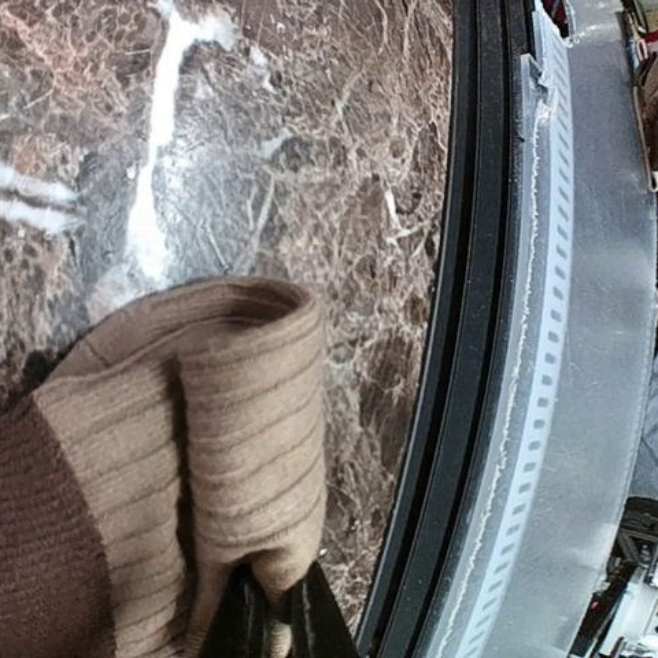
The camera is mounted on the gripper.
The move that takes the tool tip to the socks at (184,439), in its own frame, is 1.6 cm left, 3.5 cm up and 0.2 cm forward.
